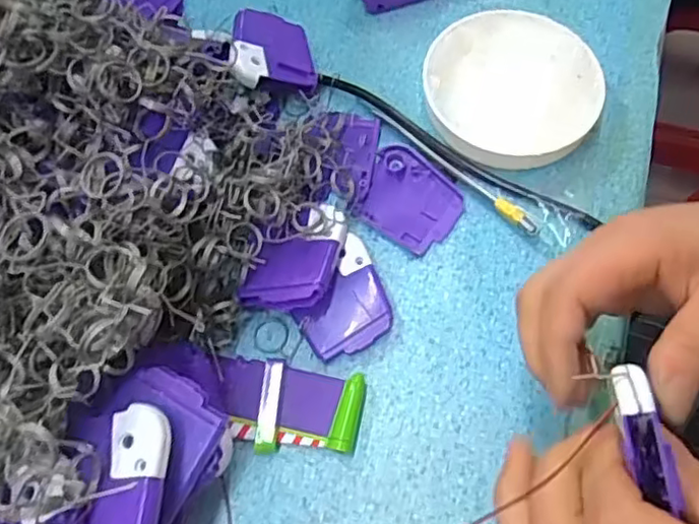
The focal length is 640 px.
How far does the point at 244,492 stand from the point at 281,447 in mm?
26

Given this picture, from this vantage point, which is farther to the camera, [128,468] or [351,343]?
[351,343]

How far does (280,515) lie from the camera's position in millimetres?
323

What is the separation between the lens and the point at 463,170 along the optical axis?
37.1 centimetres

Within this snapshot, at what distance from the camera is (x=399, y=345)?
34.8 centimetres

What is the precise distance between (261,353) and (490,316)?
12.4 cm

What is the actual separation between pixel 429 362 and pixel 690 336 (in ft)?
0.464

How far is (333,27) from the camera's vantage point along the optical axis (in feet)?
1.406

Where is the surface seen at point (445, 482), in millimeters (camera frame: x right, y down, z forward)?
(48, 106, 321)

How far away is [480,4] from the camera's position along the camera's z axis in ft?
1.399

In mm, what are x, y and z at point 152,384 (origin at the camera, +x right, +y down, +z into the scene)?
(-81, 50, 287)

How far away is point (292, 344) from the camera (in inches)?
13.89

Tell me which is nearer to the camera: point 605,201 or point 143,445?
point 143,445

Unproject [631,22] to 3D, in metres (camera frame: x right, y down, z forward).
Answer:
(0.193, -0.163, 0.411)

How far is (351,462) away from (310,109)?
0.694ft

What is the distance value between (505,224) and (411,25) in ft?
0.525

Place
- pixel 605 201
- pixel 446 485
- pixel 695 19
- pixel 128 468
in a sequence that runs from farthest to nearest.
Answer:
pixel 695 19
pixel 605 201
pixel 446 485
pixel 128 468

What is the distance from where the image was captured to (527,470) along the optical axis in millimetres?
230

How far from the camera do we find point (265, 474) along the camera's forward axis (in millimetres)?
330

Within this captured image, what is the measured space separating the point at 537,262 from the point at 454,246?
4.8 cm

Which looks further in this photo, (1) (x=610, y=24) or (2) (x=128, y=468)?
(1) (x=610, y=24)

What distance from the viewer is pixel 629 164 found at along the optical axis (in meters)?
0.373

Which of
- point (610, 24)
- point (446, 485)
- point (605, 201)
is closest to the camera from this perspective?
point (446, 485)
